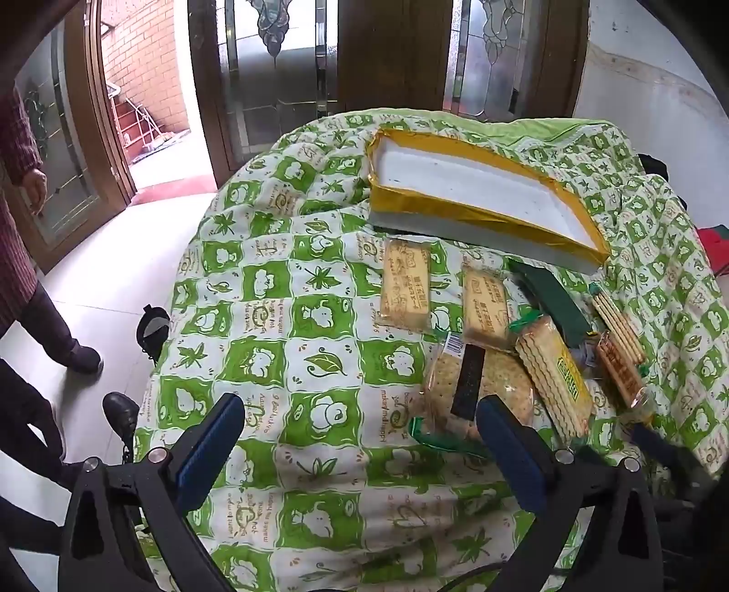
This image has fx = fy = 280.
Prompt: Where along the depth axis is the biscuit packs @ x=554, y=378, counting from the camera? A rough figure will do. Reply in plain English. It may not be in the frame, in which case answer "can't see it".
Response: Judging by eye, the biscuit packs @ x=554, y=378 are 14 centimetres from the camera.

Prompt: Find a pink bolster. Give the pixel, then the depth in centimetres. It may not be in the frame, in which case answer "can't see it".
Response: can't see it

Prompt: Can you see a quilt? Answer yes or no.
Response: Yes.

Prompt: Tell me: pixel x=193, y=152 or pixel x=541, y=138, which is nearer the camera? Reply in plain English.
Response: When pixel x=193, y=152 and pixel x=541, y=138 are compared by distance to the camera, the closer is pixel x=541, y=138.

